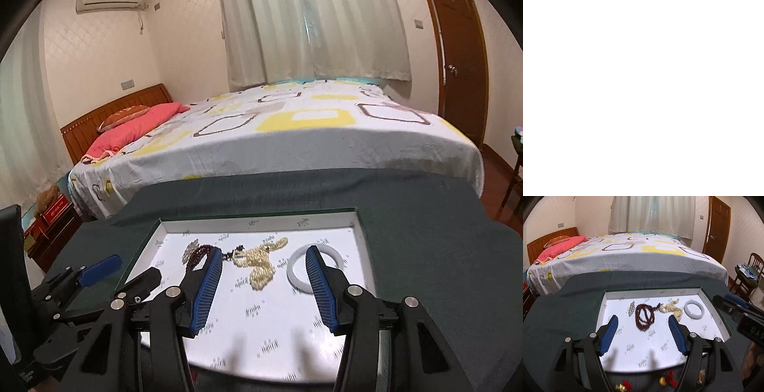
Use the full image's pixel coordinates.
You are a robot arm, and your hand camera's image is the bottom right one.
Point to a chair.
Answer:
(747, 277)

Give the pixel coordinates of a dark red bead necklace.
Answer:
(644, 316)

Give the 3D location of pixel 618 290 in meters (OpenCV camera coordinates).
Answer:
(-0.074, -0.009, 0.262)

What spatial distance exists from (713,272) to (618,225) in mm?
1713

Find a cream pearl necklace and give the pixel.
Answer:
(673,309)

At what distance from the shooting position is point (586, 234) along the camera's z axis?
1.418m

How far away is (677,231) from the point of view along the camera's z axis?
4.555 feet

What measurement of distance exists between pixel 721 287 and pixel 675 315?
404 millimetres

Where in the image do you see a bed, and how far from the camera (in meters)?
[628, 256], 0.439 meters

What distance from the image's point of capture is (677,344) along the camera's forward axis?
77 mm

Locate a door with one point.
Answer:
(717, 226)

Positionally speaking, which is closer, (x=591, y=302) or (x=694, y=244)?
(x=591, y=302)

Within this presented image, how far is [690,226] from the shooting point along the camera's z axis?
4.317ft

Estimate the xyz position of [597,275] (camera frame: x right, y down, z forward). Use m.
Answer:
(-0.230, -0.090, 0.414)

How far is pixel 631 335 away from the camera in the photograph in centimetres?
19.1

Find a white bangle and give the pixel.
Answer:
(694, 312)

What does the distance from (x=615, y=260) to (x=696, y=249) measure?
2.014 meters

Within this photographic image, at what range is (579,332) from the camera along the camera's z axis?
17.8 centimetres

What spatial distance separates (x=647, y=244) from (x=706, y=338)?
64.6 centimetres

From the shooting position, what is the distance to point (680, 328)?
0.275 ft

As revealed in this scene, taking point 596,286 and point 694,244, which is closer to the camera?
point 596,286

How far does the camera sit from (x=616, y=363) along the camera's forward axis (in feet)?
0.455

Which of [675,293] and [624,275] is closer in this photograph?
[675,293]
